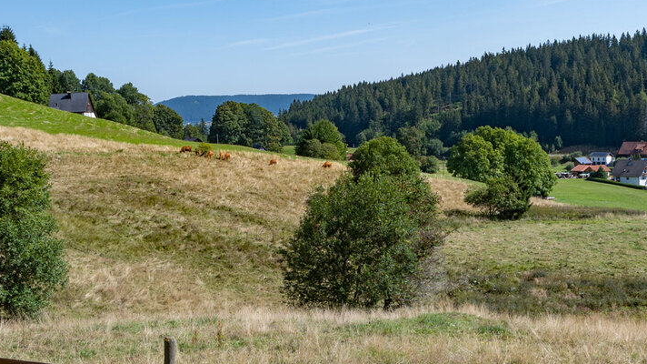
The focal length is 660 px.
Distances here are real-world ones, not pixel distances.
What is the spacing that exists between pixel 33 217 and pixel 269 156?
37650mm

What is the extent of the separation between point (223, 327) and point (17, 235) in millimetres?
9250

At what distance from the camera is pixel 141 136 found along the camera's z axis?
2542 inches

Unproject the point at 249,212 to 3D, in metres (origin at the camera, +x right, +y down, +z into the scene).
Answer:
(-4.66, 1.98, 42.13)

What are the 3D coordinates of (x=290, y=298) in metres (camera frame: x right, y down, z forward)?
(-1.15, 4.14, 23.21)

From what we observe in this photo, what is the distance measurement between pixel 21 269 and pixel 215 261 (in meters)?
12.7

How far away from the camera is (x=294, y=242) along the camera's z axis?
21.5 m

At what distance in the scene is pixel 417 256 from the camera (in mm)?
21984

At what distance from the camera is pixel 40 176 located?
21.1 metres

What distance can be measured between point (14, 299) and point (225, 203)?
2336 cm

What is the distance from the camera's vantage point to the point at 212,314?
59.1 ft

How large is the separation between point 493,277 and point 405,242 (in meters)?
14.1

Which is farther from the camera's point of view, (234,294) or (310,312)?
(234,294)

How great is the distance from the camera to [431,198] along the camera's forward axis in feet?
80.3

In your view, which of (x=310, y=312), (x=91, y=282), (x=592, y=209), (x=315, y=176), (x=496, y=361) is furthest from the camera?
(x=592, y=209)

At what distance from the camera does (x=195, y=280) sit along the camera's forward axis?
1131 inches

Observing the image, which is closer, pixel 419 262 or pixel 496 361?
pixel 496 361

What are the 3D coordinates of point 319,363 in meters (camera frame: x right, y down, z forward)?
(-0.05, 2.64, 9.49)

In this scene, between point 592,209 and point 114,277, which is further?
point 592,209

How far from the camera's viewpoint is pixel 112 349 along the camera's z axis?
38.9 ft

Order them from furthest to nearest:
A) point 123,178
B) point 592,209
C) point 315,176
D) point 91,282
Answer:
point 592,209
point 315,176
point 123,178
point 91,282

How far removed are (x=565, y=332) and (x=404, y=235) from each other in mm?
8604

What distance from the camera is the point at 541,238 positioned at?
48.3 m
